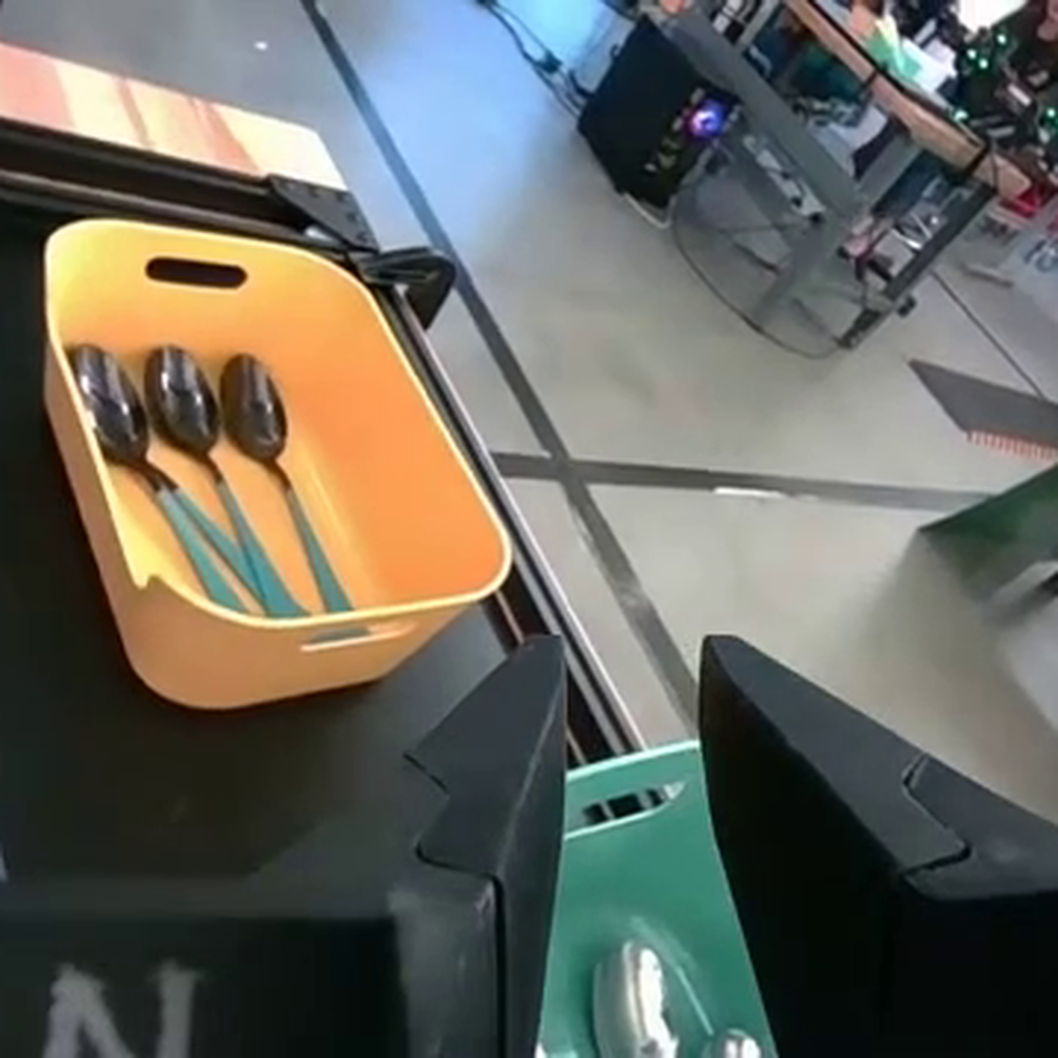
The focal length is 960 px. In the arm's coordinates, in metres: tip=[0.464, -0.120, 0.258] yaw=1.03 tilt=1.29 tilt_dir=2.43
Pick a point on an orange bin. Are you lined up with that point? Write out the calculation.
Orange bin: pixel (407, 559)
Where the gripper would land if lowered straight down: below the image
Offset right in the image ≈ 0.029 m
Offset up in the image ≈ 0.249 m
Image right, in the arm's axes = (cos(yaw), sin(yaw)) = (cos(1.03), sin(1.03)) = (0.515, 0.857)
Image up, in the arm's axes = (-sin(yaw), cos(yaw)) = (-0.857, 0.515)
Move = offset right * image right + offset up * image up = 0.029 * (0.515, 0.857) + 0.249 * (-0.857, 0.515) = (-0.198, 0.153) m
New position = tip + move = (0.464, -0.120) + (-0.198, 0.153) = (0.266, 0.033) m
Distance to move = sqrt((-0.198)^2 + 0.153^2) = 0.250 m
Lined up (within 0.02 m)? 0.250 >= 0.02, so no
